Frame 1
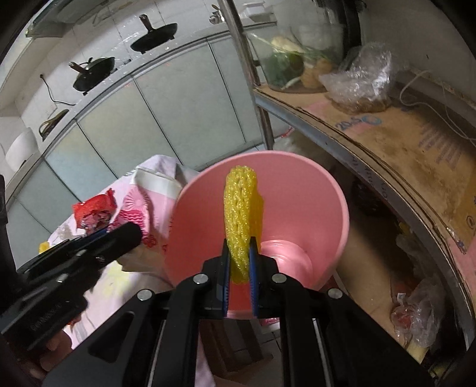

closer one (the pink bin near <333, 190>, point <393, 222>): pink bin near <333, 190>
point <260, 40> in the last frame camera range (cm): 29.7
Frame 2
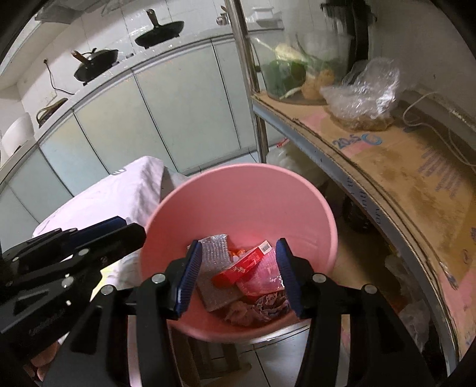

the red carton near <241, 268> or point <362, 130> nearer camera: point <362, 130>
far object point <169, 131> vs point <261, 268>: point <169, 131>
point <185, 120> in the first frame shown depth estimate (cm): 87.3
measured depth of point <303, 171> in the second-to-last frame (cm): 23.5
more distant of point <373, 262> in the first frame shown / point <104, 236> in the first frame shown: point <373, 262> in the first frame shown
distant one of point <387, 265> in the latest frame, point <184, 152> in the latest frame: point <184, 152> in the latest frame
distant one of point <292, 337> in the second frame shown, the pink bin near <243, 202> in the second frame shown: point <292, 337> in the second frame shown
